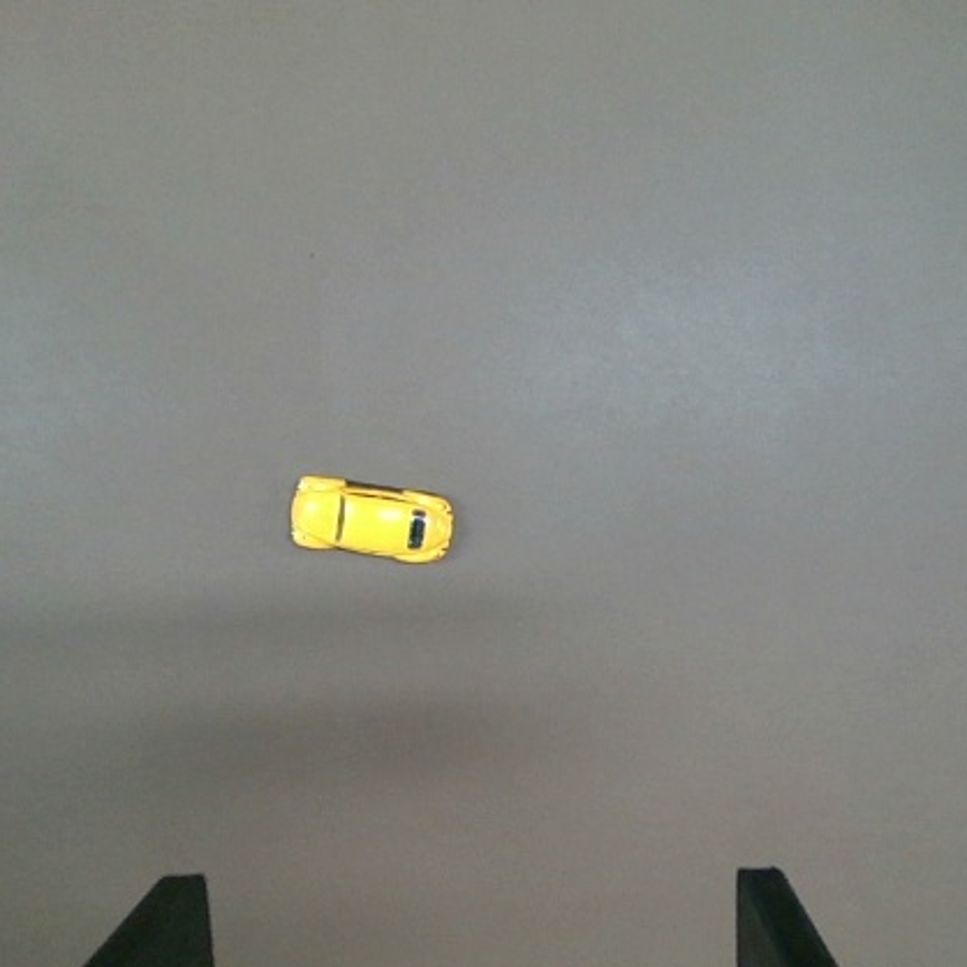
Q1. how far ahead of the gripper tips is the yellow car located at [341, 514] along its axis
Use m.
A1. 0.407 meters ahead.

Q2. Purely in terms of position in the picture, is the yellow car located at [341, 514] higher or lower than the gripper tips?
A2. In the picture, the yellow car located at [341, 514] appears higher than the gripper tips.

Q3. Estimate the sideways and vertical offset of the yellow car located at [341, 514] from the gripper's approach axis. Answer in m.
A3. Move 0.107 meters to the left and 0.041 meters up.

